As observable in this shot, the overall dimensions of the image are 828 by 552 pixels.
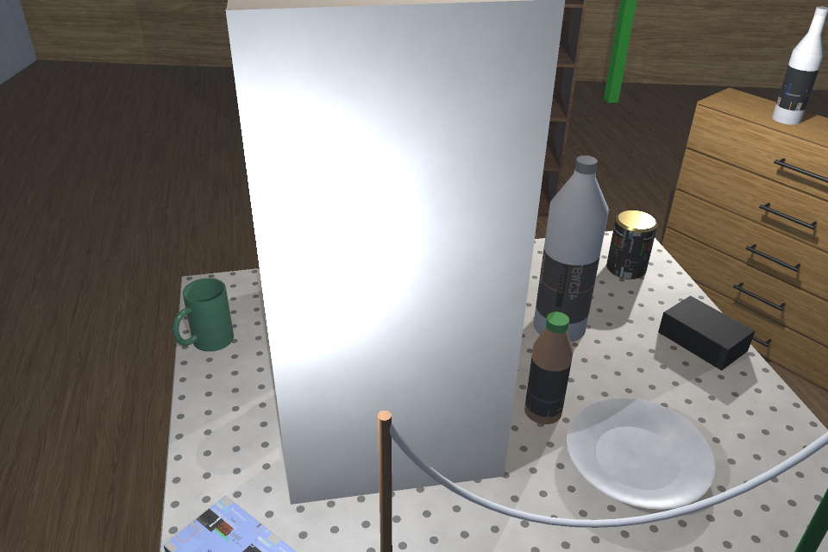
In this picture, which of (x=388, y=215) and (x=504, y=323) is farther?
(x=504, y=323)

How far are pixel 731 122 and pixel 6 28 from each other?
12.739 feet

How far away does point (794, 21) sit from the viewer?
12.994ft

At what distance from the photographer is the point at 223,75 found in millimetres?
4221

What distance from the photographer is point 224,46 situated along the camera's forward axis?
426.2 cm

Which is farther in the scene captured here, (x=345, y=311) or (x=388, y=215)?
(x=345, y=311)

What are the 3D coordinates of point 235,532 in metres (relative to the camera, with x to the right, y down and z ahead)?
(-0.210, 0.303, 0.862)

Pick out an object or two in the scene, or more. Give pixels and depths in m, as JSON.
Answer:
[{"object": "plate", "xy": [641, 453], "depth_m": 1.012}, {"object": "bottle", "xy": [572, 249], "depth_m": 1.104}]

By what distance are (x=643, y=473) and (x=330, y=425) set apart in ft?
1.420

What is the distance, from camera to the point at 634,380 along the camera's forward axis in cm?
113.6

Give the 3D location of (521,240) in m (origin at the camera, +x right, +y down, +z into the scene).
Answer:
(0.112, -0.037, 0.762)

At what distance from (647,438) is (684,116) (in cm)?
316.8

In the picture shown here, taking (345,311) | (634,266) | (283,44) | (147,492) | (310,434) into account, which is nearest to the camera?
(283,44)

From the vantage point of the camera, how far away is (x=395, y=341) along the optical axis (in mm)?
811

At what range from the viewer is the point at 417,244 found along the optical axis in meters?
0.742

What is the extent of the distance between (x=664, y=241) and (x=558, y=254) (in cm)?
140.5

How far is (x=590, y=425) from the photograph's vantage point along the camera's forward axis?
3.419 feet

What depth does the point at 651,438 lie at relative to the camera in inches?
40.70
